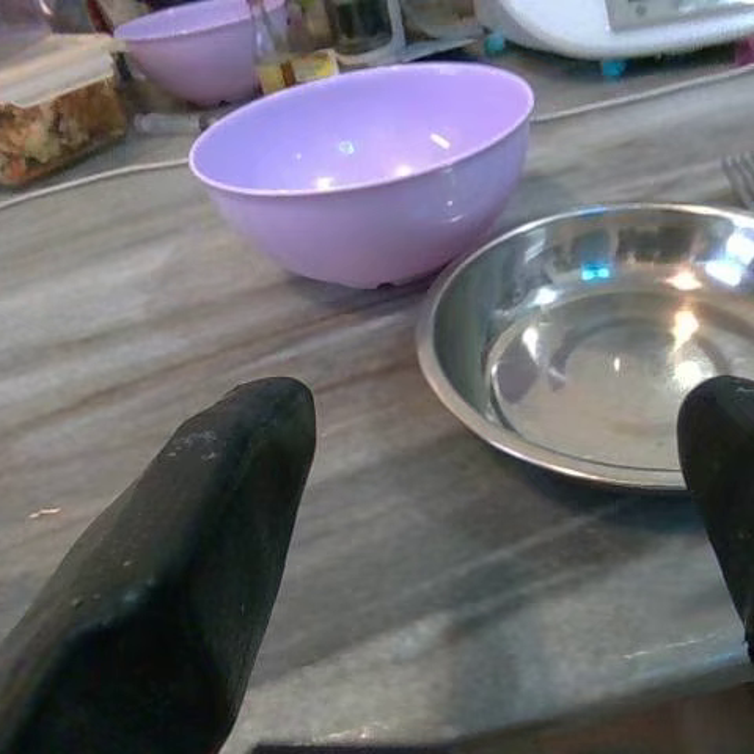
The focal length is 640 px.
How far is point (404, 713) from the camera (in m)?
0.144
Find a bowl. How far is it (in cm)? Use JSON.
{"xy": [362, 167], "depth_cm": 31.1}
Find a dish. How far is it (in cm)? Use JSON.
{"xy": [663, 338], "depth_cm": 22.2}
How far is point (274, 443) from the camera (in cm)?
8.2
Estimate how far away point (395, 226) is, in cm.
22.5
